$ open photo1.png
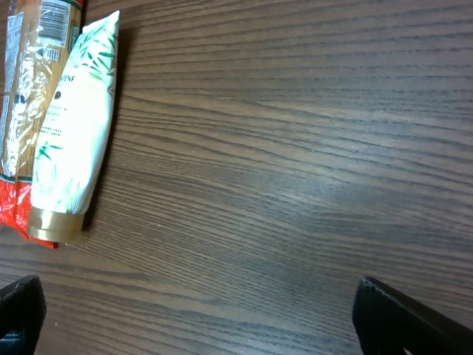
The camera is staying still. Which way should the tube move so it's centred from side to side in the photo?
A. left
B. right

B

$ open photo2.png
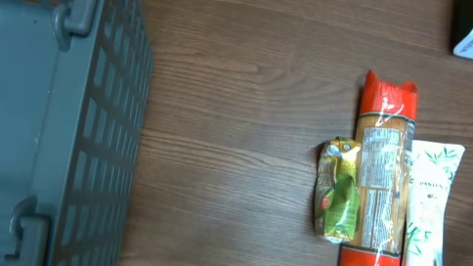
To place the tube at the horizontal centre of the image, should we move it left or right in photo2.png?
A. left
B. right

A

